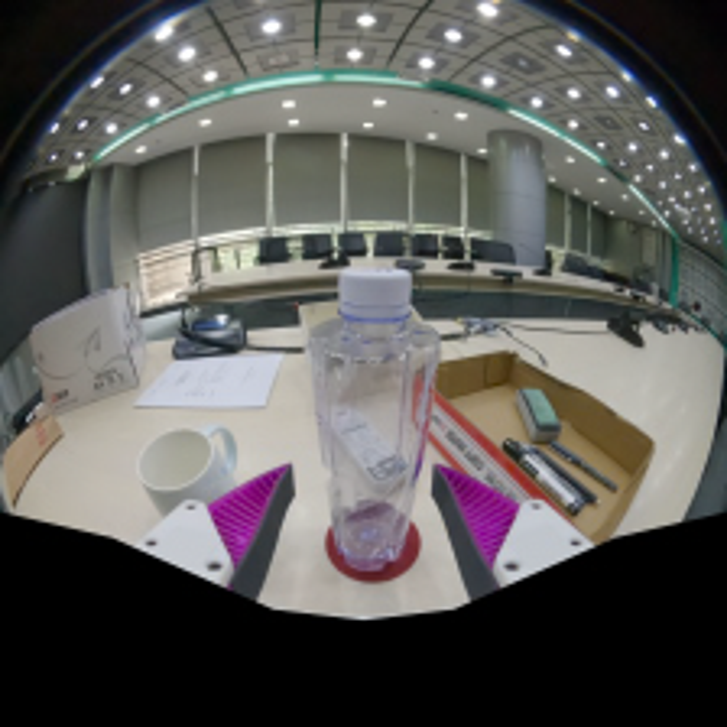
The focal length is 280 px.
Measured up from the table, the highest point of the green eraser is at 38 millimetres.
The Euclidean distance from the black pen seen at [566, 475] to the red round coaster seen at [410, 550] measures 217 millimetres.
